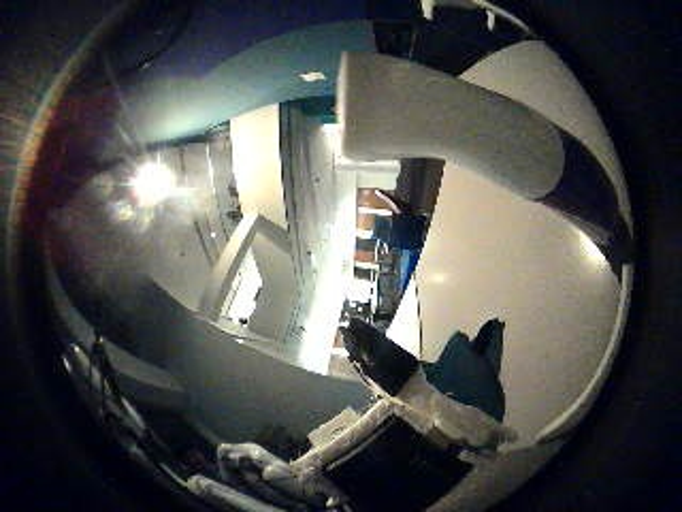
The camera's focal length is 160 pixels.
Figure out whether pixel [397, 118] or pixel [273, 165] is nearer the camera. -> The nearer one is pixel [397, 118].
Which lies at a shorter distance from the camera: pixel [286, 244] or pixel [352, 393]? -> Pixel [352, 393].
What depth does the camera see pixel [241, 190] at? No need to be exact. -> It's 3.7m away.
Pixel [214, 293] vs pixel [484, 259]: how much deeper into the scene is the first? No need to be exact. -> About 2.5m.
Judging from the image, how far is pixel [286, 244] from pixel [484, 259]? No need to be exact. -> roughly 4.0m
